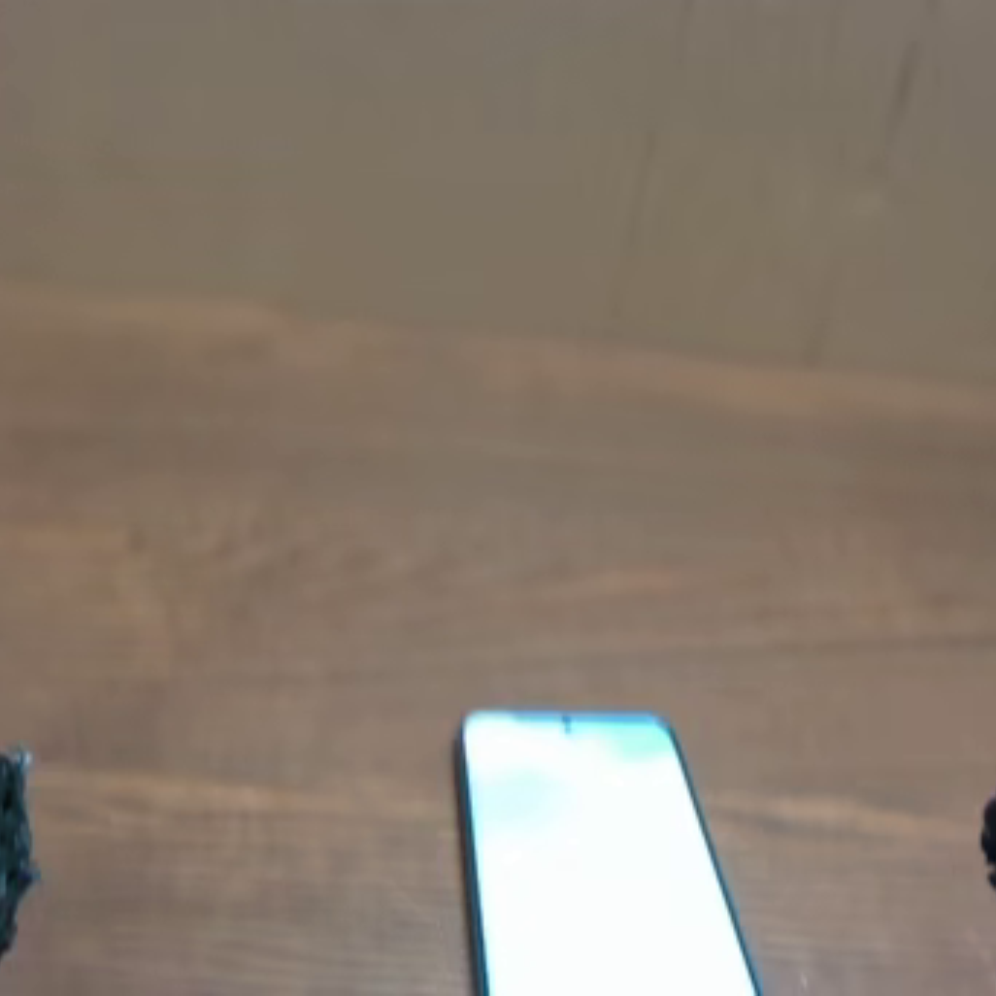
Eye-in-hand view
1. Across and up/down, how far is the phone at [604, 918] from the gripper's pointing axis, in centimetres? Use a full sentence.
It's 3.5 cm to the right and 16.1 cm down in the gripper's frame.
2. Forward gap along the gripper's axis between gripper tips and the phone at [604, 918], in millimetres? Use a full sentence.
The fingertips would come level with the phone at [604, 918] after a forward move of 115 mm.
